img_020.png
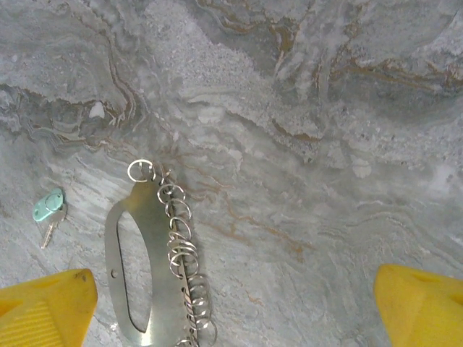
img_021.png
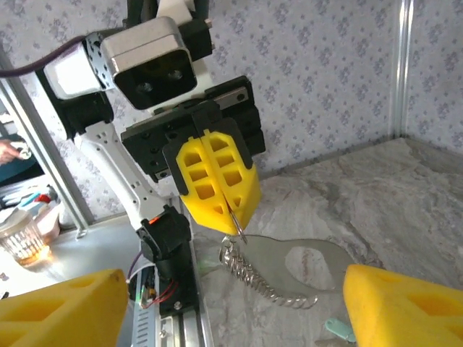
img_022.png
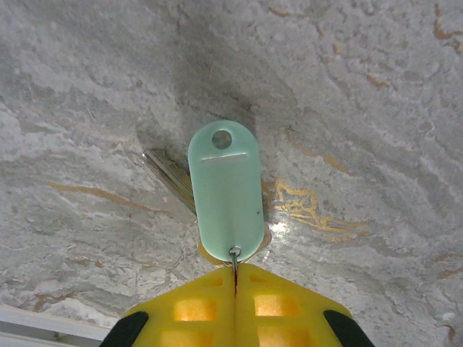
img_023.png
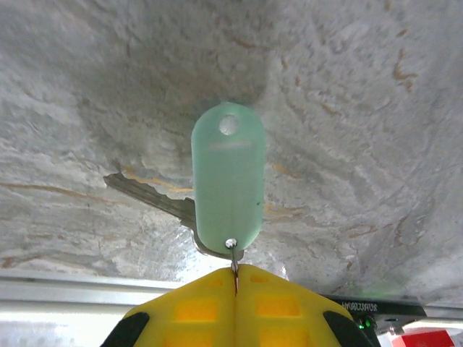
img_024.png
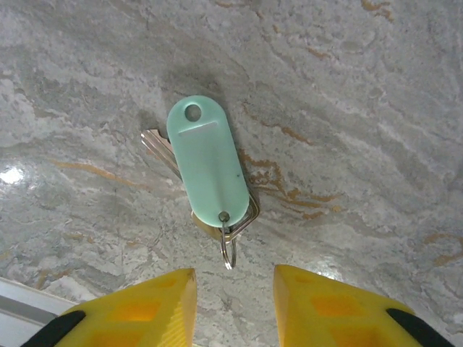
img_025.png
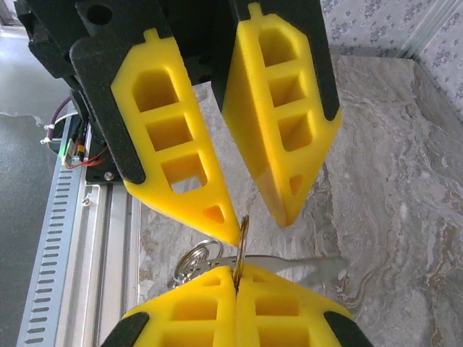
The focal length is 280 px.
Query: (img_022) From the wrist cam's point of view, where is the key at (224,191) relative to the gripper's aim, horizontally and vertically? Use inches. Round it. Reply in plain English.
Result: 0 in to the left and 1 in up should do it.
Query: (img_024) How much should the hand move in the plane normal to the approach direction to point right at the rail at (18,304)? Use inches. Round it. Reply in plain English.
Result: Jog 4 in to the left and 2 in down.
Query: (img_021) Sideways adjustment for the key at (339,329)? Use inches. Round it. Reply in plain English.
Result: About 6 in to the right, I think.
